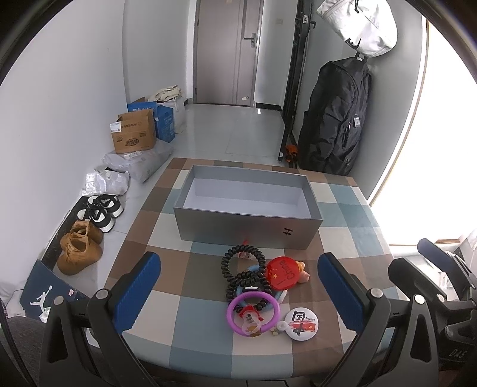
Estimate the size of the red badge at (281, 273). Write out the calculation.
Actual size ≈ 3.8 cm
Edge pixels: (267, 280), (298, 265)
Apparent size = √((298 - 267)² + (280 - 265)²) = 34 px
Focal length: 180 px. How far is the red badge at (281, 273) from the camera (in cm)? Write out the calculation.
Distance from the camera = focal length × actual size / apparent size = 180 × 3.8 / 34 = 20.1 cm
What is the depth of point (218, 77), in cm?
200.5
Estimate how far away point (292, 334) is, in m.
0.150
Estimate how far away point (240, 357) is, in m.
0.136
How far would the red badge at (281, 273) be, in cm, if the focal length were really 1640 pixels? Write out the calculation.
Distance from the camera = focal length × actual size / apparent size = 1640 × 3.8 / 34 = 183.3 cm
